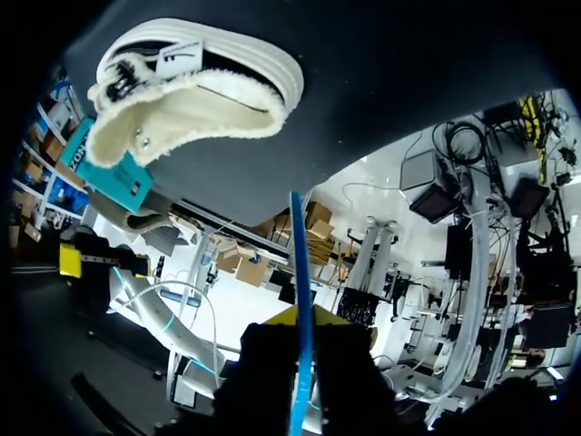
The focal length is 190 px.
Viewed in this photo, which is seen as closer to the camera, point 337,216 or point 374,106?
point 374,106

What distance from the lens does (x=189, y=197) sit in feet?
2.030

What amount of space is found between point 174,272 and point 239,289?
46.94 inches

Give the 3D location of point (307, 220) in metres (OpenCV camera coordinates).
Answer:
(0.044, -0.128, 1.969)

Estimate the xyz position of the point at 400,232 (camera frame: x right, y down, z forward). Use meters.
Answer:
(1.130, 0.003, 2.005)

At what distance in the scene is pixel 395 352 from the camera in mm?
3424

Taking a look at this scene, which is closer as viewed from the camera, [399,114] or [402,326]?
[399,114]

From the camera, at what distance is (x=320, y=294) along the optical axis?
131.60 inches

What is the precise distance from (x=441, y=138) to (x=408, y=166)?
0.260 meters

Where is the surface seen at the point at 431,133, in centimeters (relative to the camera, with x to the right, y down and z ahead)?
(60.2, -46.6, 65.2)

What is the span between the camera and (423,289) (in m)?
3.487

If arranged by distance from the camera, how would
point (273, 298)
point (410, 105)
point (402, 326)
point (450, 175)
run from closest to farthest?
point (410, 105) < point (450, 175) < point (273, 298) < point (402, 326)

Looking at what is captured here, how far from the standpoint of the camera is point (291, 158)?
0.780 feet

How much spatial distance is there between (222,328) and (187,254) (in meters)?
1.420

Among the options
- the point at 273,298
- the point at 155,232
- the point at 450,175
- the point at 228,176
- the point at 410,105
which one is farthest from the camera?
the point at 273,298

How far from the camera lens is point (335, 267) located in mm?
3581

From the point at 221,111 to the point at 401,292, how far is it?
4112 millimetres

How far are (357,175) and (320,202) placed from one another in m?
0.675

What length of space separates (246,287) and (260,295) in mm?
282

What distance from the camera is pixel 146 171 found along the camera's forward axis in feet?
1.529

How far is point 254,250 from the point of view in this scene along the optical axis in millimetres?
1449

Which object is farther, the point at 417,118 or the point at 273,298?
the point at 273,298

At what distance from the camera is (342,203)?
1.855 metres
